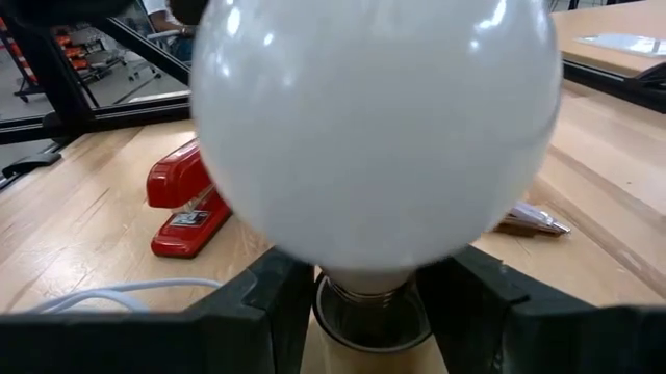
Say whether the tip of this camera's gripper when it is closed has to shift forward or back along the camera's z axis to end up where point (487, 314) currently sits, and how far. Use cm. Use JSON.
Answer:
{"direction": "back", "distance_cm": 4.5}

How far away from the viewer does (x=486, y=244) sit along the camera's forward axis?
223 mm

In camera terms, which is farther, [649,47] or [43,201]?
[649,47]

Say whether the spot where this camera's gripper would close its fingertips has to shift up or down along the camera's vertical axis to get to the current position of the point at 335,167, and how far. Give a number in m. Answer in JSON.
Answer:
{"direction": "up", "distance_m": 0.022}

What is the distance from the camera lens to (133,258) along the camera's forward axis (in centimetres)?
25.3

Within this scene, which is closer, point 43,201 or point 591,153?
point 591,153

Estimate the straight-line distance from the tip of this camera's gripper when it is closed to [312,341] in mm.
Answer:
94

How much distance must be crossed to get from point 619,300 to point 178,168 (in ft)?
0.91

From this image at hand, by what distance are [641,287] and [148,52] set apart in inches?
22.91

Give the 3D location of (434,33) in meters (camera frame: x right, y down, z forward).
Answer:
(0.014, -0.021, 0.046)

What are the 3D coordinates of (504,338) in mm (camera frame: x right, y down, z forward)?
(30, 26, 59)

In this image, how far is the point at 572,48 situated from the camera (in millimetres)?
590

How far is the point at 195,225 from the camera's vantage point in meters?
0.26

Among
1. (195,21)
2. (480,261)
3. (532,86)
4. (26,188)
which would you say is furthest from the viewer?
(26,188)

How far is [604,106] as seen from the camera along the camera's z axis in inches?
15.19

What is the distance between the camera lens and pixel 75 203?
1.104 feet

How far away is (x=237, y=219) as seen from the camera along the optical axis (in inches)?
11.06

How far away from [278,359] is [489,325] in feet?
0.13

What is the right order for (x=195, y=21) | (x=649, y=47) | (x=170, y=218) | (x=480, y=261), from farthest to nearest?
(x=649, y=47), (x=170, y=218), (x=195, y=21), (x=480, y=261)

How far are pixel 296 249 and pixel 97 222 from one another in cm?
31.7

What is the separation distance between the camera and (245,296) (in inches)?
2.50

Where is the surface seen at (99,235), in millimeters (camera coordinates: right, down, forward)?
(-196, 39, 284)

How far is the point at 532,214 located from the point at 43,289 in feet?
1.13

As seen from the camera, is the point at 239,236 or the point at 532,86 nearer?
the point at 532,86

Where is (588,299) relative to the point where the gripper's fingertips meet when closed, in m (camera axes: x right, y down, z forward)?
(0.126, 0.041, 0.070)

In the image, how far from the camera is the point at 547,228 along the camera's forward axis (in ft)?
0.72

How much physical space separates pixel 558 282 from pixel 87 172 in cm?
47.1
